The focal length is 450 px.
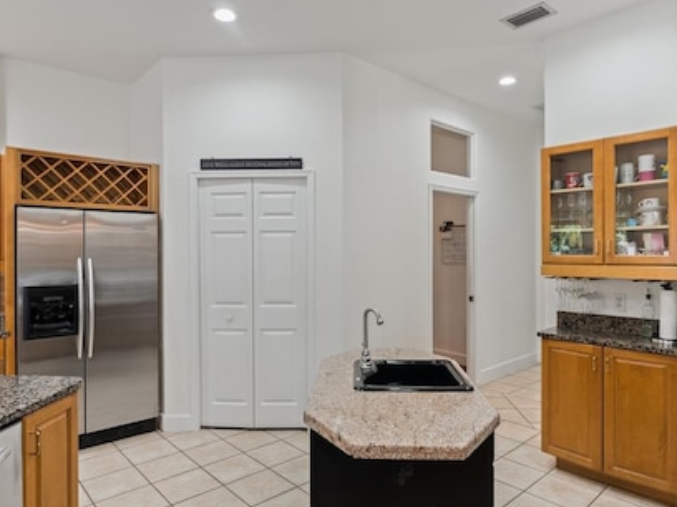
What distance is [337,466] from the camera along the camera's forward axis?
1608 mm

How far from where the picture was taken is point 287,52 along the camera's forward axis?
3715 mm

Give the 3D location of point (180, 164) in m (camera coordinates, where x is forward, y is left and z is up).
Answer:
(3.79, 1.32, 0.74)

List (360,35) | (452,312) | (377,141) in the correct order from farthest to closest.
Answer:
1. (452,312)
2. (377,141)
3. (360,35)

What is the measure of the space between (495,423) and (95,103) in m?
4.46

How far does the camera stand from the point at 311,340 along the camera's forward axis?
372 centimetres

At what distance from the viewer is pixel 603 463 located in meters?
2.72

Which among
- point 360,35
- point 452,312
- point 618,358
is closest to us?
point 618,358

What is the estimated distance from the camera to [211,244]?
3786 millimetres

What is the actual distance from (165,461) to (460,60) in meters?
3.95

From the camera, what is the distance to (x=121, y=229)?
3.65 m

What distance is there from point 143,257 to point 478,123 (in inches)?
147

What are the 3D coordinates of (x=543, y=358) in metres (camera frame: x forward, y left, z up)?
(3.05, -1.42, -0.73)

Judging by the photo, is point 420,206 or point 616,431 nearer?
point 616,431

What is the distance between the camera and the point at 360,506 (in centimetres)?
159

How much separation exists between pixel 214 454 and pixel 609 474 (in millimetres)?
2646

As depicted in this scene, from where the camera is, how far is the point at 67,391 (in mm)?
1879

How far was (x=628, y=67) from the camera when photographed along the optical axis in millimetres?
2920

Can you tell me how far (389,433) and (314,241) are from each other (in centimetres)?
244

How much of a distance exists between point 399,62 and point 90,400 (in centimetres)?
377

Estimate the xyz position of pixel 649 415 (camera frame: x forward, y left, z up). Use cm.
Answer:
(254, -180, -93)

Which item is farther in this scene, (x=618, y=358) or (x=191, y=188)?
(x=191, y=188)

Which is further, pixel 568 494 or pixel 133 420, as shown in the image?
pixel 133 420
